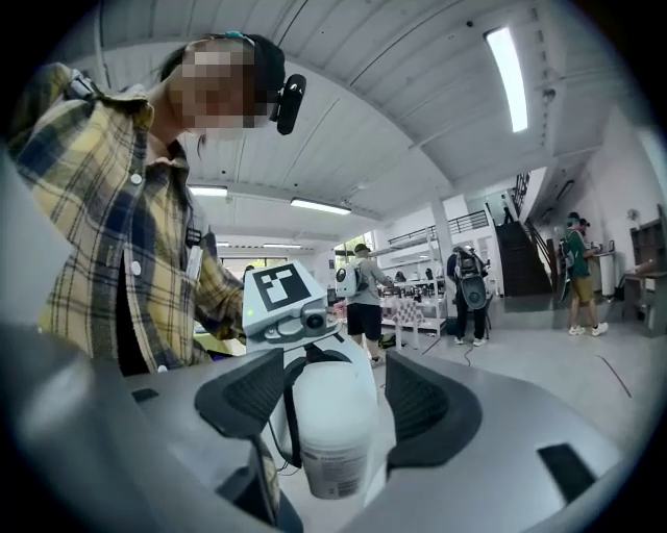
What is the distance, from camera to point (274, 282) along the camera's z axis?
0.166 metres

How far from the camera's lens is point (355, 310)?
1907 mm

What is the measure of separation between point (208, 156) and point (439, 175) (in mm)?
3378

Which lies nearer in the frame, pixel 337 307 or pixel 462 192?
pixel 462 192

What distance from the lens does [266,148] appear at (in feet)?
5.062

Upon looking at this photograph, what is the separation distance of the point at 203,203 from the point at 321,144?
2.330m

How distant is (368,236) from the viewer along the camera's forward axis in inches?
192.11

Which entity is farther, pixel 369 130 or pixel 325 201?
pixel 325 201

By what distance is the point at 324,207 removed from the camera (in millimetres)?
2591

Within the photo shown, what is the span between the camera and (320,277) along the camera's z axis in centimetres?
511.1

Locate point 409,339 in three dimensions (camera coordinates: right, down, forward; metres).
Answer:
(1.282, 1.147, 2.441)

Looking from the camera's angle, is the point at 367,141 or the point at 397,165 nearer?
the point at 367,141

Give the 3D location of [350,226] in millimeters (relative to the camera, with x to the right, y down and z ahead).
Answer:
(471, -1331, 4381)

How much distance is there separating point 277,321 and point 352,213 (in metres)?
3.519

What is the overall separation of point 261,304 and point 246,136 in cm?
214.7

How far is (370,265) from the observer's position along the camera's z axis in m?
1.813

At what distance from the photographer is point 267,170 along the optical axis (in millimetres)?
1932
